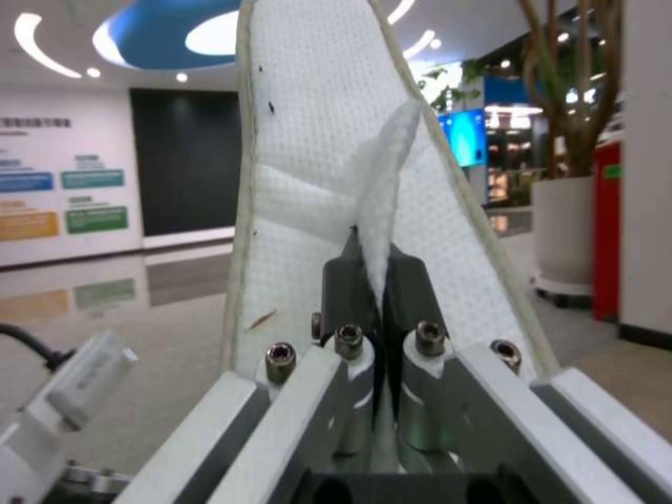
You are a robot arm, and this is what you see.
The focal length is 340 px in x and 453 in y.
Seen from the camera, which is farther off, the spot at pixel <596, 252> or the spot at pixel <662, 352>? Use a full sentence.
Measured from the camera, the farther of the spot at pixel <596, 252> and the spot at pixel <662, 352> is the spot at pixel <596, 252>.
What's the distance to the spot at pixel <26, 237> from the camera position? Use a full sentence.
Looking through the camera, the spot at pixel <26, 237> is about 4.82 meters away.
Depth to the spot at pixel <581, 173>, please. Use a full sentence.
From the lens, the spot at pixel <581, 173> is about 1.61 meters away.
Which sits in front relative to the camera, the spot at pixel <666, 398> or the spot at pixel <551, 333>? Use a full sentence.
Of the spot at pixel <666, 398> and the spot at pixel <551, 333>, the shallower in depth is the spot at pixel <666, 398>.
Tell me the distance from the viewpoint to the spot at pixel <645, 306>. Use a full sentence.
The spot at pixel <645, 306> has a depth from the camera of 1.19 meters.
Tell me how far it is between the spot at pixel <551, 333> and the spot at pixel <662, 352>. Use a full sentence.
The vector from the spot at pixel <551, 333> to the spot at pixel <662, 352> has a length of 0.33 meters.
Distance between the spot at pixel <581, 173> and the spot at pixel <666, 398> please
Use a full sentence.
From the spot at pixel <581, 173> to the spot at pixel <666, 398> it is 0.96 meters.
